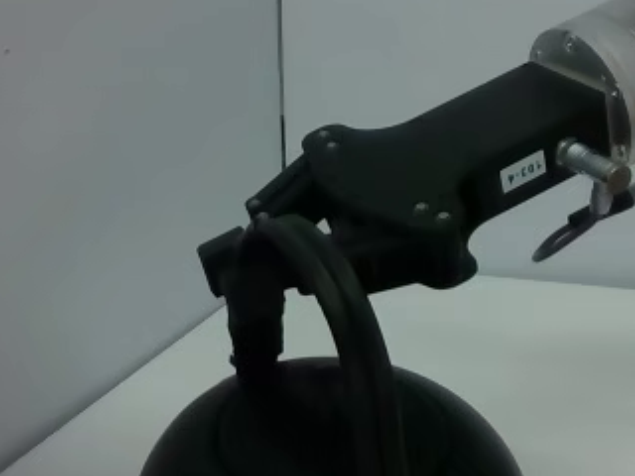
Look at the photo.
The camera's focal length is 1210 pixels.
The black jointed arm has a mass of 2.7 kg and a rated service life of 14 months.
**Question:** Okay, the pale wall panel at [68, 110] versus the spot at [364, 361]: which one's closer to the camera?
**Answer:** The spot at [364, 361]

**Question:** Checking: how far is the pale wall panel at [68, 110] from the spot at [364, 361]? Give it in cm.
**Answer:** 37.2 cm

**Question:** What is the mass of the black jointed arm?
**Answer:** 2.7 kg

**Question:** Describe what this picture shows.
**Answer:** A black jointed mechanical arm with a small white label and a metal pin reaches over a dark rounded object, with pale walls and a white surface behind it.

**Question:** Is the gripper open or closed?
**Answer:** Can't tell; no open or closed jaws are clearly visible

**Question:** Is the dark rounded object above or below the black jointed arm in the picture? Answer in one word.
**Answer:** Below

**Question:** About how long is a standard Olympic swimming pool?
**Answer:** 50 metres

